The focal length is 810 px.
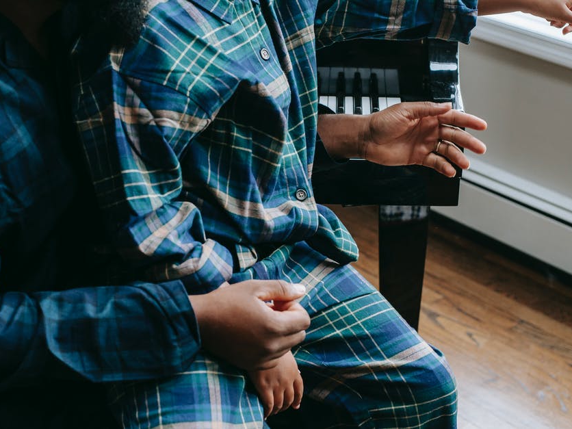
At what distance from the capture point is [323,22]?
1264mm

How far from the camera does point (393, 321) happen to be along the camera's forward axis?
3.80 ft

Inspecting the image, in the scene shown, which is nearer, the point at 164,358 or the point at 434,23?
the point at 164,358

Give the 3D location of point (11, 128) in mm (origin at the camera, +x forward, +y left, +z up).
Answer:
(921, 306, 96)

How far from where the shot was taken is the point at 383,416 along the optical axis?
1.13 meters

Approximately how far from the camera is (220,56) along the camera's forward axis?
1014 millimetres

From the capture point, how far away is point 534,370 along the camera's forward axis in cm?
173

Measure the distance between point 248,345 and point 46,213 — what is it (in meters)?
0.28

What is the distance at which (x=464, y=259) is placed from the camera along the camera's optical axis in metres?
2.11

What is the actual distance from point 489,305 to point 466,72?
1.96ft

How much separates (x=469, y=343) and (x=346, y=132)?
2.58 ft

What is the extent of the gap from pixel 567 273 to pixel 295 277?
3.51 feet

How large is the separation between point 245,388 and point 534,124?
1.21 metres

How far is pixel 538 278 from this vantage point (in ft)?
6.59

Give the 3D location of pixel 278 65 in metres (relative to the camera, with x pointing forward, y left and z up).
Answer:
(1.10, 0.01, 0.20)

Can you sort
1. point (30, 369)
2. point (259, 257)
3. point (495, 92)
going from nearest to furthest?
1. point (30, 369)
2. point (259, 257)
3. point (495, 92)

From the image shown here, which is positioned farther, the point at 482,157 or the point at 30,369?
the point at 482,157

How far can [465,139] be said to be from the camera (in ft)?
3.79

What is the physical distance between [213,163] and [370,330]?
33cm

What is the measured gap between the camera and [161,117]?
37.6 inches

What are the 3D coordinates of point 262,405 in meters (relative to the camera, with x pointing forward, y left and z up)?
(1.03, 0.03, -0.24)

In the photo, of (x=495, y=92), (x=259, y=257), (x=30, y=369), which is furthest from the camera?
(x=495, y=92)

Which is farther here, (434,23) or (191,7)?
(434,23)
